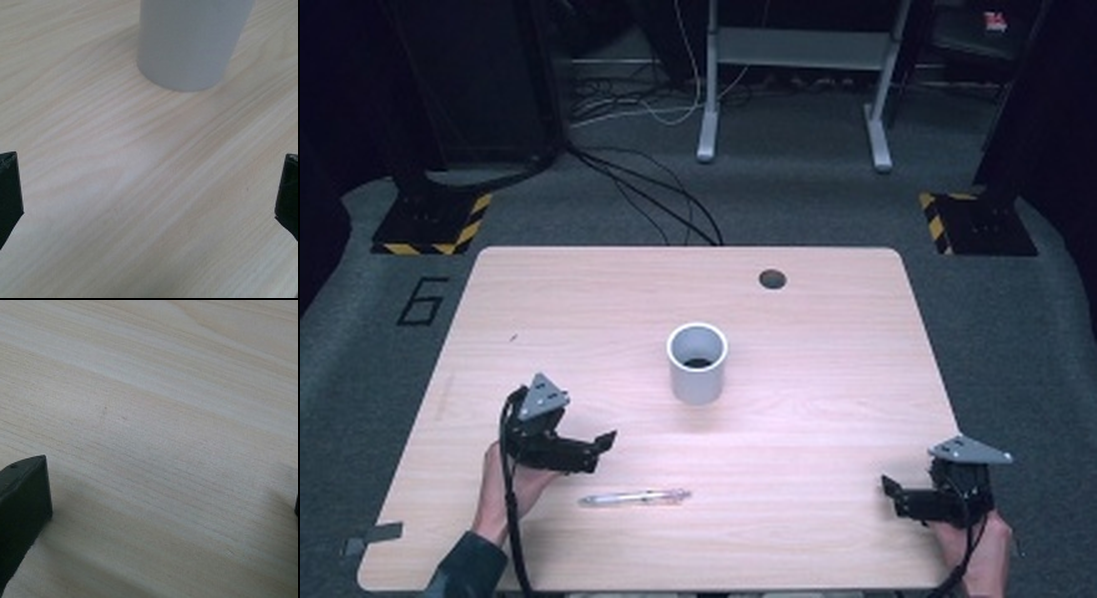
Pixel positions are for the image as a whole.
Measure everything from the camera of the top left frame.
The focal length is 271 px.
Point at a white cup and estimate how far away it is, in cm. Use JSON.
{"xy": [190, 40], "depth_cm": 19.5}
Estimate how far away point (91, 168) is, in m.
0.18
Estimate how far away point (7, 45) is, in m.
0.26
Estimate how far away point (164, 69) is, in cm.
22.0
